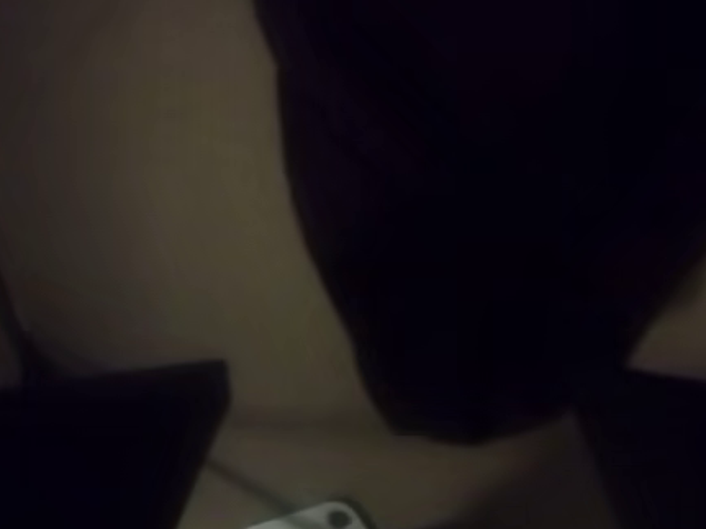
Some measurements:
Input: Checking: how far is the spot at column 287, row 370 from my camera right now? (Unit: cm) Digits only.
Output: 19.5
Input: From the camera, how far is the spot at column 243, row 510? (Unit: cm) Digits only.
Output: 21.4
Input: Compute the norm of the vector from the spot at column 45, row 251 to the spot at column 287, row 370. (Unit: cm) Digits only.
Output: 12.3
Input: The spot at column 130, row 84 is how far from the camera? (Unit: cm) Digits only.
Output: 19.5
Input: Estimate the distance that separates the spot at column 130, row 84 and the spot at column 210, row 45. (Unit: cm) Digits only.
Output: 3.8
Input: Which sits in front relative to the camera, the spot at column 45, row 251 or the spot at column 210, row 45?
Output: spot at column 210, row 45
